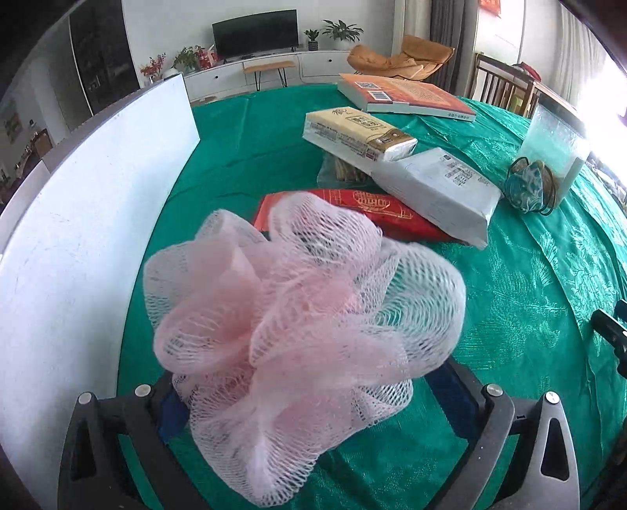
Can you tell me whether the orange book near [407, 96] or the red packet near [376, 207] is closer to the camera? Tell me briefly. It's the red packet.
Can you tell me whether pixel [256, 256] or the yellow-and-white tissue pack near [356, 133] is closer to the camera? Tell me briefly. It's pixel [256, 256].
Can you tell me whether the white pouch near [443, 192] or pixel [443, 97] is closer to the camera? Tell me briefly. It's the white pouch near [443, 192].
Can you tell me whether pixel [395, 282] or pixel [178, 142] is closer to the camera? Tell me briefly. It's pixel [395, 282].
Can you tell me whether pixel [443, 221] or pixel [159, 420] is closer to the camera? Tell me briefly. It's pixel [159, 420].
